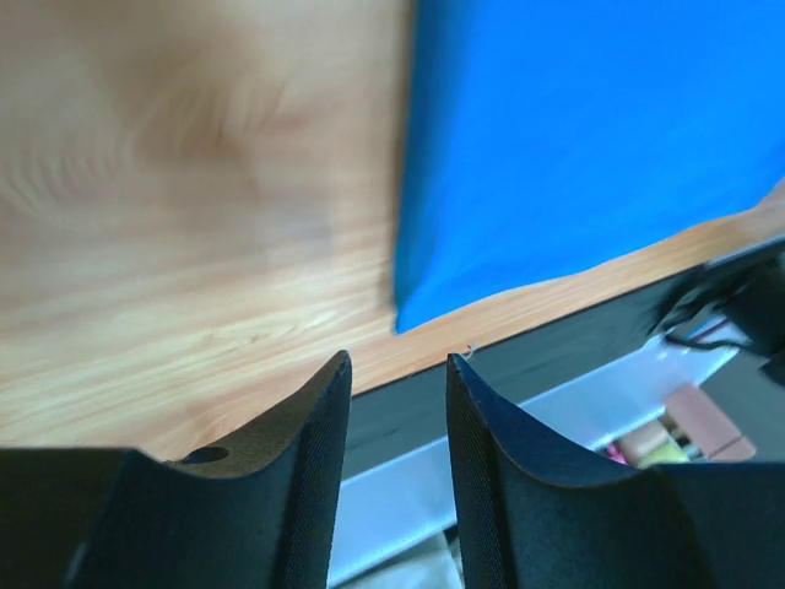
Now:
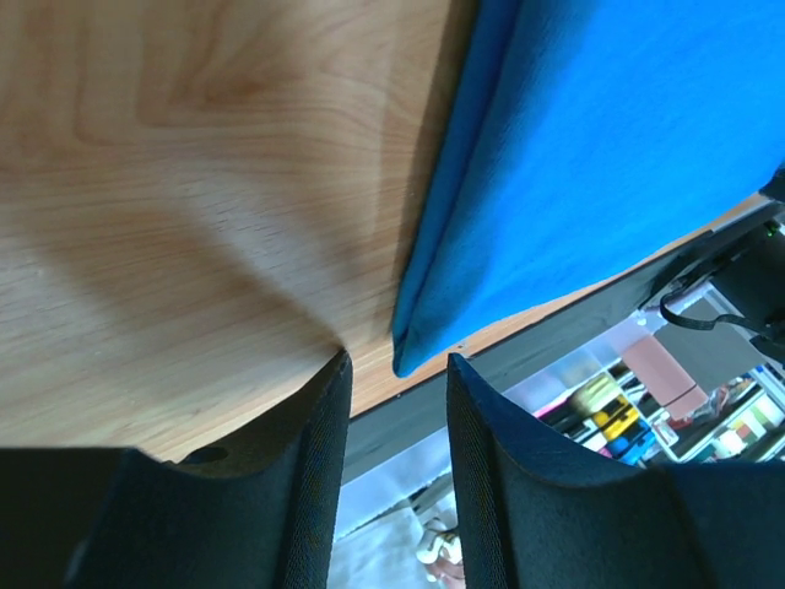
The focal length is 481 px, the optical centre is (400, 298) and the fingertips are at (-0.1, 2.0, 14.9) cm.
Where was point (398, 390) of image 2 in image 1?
[408, 370]
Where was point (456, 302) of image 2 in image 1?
[426, 269]
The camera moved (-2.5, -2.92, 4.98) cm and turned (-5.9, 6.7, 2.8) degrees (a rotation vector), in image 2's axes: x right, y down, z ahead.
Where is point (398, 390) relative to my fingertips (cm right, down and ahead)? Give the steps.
In image 1: (408, 370)
Lens distortion: small
Corrected for the turn = (408, 370) rotated by (5.9, -6.7, -2.8) degrees = (354, 321)
Parallax in y = 321 − 390 = -69 px
Pixels from centre = 321 − 298 = 23 px
Depth = (focal length × move down − pixels from centre × move ahead) / parallax = (481 × (-2.92) − 23 × 4.98) / (-69) = (-1404.52 − 114.54) / (-69) = -1519.06 / (-69) = 22.0 cm
Right of the camera = (x − centre x) × depth / focal length = (398 − 400) × 22.0 / 481 = -0.1 cm
Down from the camera = (y − centre y) × depth / focal length = (390 − 298) × 22.0 / 481 = 4.2 cm
Offset = (right, down, depth) − fingertips = (-0.1, 4.2, 22.0) − (-0.1, 2.0, 14.9) = (0.0, 2.2, 7.1) cm
Between the fingers? no
